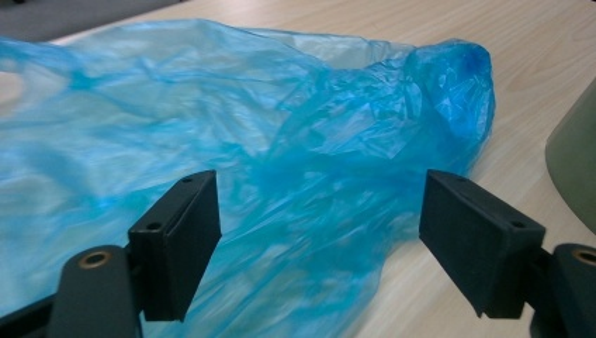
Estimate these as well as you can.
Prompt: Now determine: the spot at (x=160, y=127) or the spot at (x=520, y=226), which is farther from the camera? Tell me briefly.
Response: The spot at (x=160, y=127), I'd say.

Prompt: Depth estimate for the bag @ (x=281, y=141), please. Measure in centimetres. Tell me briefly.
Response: 22.4 centimetres, roughly.

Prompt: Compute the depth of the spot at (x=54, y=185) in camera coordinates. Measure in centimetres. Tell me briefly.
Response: 19.7 centimetres from the camera.

